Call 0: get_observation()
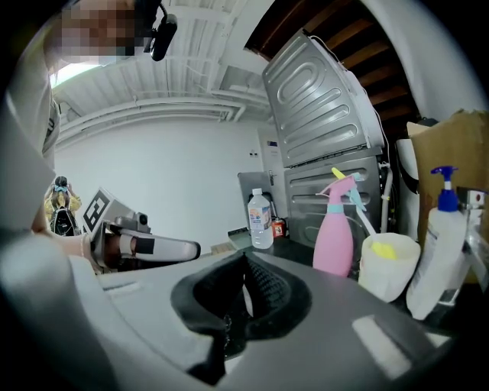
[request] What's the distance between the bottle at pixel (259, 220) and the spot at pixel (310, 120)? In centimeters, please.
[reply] 55.3
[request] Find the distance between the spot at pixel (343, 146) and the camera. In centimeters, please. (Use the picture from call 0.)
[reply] 37.3
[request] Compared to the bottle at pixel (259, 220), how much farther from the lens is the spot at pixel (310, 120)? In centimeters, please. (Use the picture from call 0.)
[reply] 11.7
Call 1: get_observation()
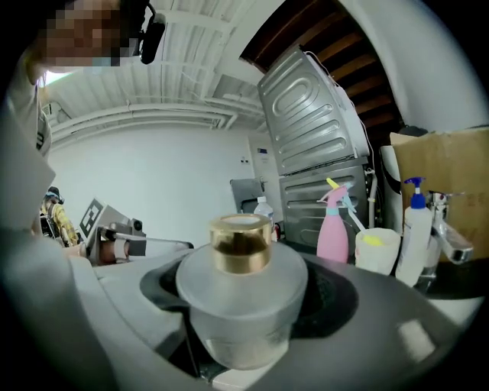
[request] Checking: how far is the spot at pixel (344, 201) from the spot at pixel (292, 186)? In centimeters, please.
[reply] 47.6
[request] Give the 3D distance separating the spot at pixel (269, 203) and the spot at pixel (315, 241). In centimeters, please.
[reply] 204.1
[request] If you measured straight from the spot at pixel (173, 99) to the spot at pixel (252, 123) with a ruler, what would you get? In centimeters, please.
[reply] 183.9
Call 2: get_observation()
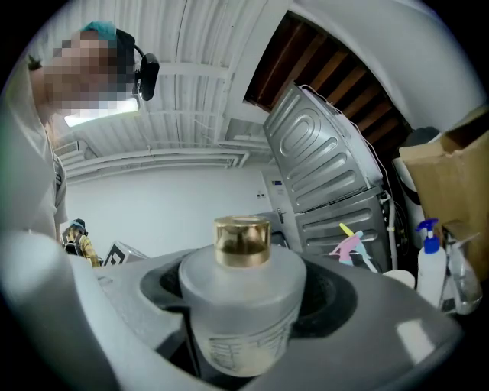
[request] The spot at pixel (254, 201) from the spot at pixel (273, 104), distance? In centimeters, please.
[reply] 174.8
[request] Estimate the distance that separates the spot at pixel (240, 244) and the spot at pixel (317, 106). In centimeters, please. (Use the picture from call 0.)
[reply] 175.1
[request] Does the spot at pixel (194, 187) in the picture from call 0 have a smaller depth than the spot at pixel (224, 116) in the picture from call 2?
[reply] No.
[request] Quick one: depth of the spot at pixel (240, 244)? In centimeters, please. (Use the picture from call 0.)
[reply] 166.0
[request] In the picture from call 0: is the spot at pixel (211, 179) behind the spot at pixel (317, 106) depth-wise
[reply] Yes.
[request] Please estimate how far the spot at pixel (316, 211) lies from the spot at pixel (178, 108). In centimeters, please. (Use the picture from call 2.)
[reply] 207.1
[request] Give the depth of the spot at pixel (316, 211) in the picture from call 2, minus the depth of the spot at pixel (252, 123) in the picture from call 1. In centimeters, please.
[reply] -199.4
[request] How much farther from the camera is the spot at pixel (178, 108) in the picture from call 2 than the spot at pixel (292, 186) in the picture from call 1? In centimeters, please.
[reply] 61.3
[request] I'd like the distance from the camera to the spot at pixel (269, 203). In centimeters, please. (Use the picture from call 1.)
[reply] 262.1
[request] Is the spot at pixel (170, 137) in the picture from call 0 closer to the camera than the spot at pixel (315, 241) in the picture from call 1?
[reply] No.
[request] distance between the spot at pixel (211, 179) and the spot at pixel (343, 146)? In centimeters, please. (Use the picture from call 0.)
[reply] 185.0
